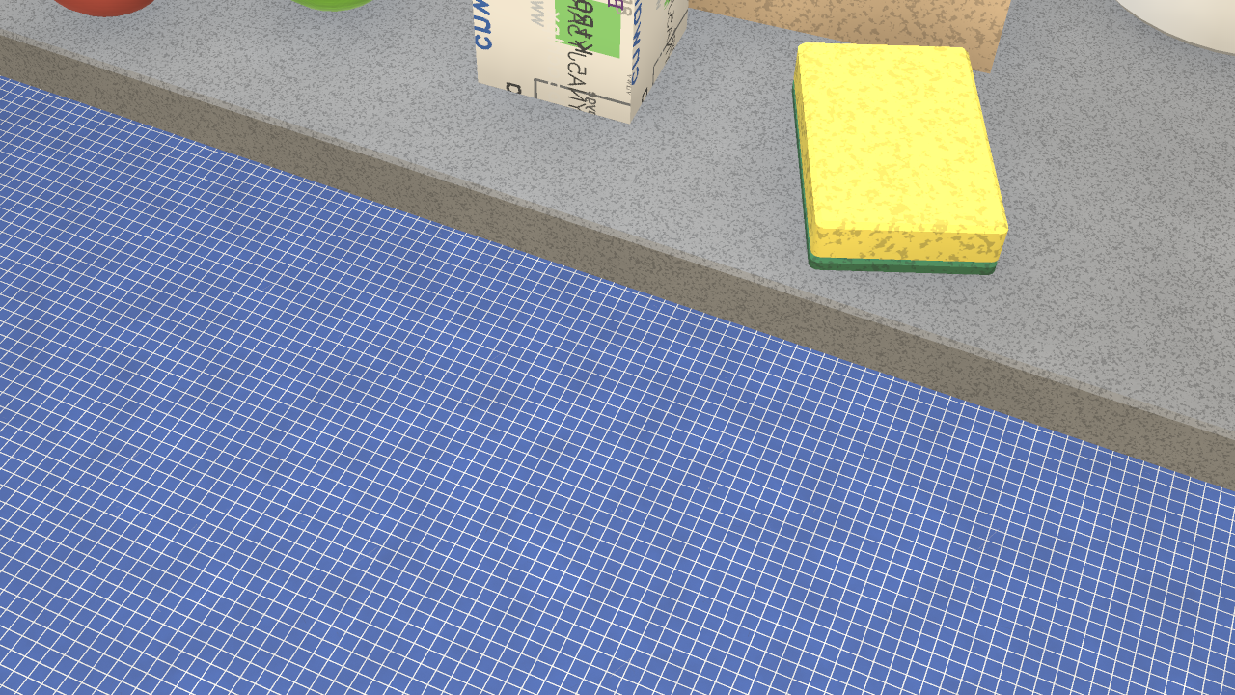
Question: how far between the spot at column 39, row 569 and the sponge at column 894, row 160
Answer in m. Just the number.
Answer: 1.20

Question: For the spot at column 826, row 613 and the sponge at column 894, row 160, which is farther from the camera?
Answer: spot at column 826, row 613

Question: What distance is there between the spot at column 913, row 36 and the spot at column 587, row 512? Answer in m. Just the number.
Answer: 0.97

